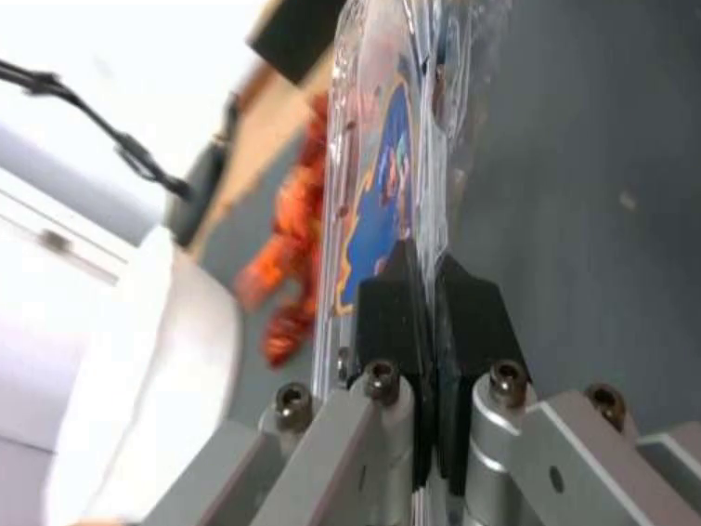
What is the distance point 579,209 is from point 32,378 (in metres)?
0.958

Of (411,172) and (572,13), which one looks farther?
(572,13)

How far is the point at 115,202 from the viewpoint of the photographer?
1.076 m

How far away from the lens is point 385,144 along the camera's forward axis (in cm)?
15.7

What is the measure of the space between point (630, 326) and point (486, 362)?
11.5cm

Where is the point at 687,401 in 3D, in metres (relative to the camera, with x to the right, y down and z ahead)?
(0.118, 0.037, 0.150)

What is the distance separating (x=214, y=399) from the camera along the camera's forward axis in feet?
1.367

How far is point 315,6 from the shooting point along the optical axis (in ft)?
1.709

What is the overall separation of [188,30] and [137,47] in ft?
0.437

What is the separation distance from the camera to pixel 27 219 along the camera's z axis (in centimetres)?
88.3

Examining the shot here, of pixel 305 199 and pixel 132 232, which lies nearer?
pixel 305 199

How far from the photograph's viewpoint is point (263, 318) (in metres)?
0.435

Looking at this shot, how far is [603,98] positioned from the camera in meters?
0.217

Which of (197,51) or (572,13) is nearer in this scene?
(572,13)

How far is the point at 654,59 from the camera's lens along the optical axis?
202 millimetres

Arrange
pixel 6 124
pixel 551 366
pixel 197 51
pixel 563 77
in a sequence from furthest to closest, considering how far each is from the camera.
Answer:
pixel 6 124, pixel 197 51, pixel 563 77, pixel 551 366

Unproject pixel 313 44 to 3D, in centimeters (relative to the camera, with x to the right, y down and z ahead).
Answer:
(-4.5, -20.1, 55.0)

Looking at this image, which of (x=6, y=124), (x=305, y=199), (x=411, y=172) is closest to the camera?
(x=411, y=172)

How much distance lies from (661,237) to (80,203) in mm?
1121

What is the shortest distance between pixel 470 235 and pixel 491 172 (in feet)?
0.104

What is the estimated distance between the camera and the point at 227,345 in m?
0.439

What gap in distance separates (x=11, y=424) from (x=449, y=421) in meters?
0.968

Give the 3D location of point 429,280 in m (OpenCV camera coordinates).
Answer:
(0.022, 0.004, 0.124)
